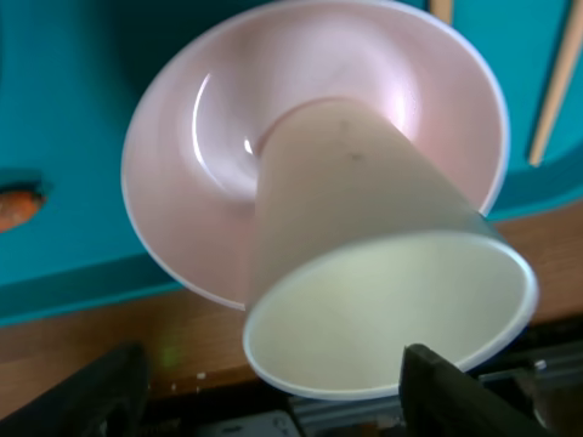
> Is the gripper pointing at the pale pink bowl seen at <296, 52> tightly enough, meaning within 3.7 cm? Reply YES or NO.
NO
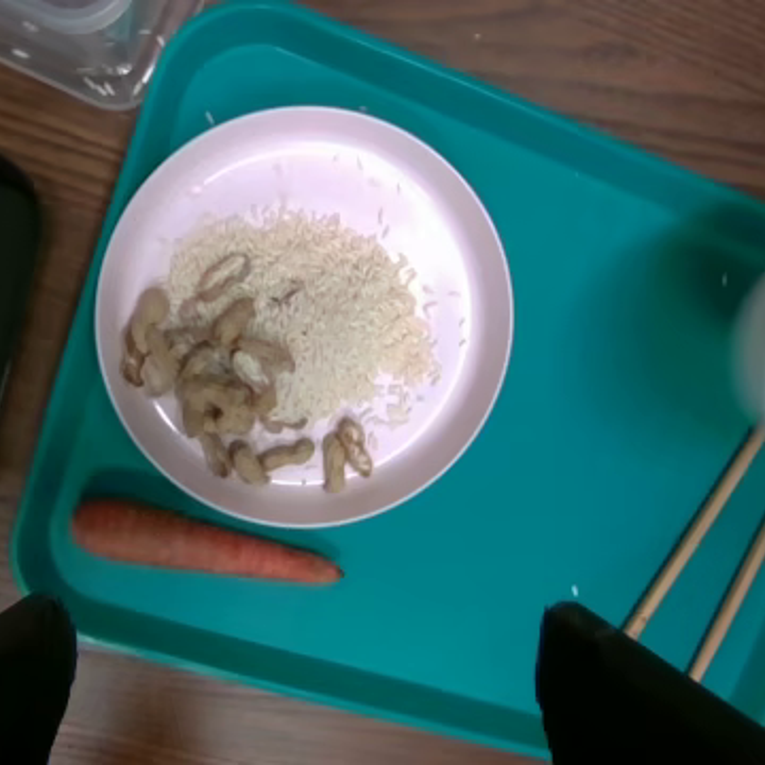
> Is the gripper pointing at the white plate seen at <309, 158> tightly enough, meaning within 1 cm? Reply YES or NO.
NO
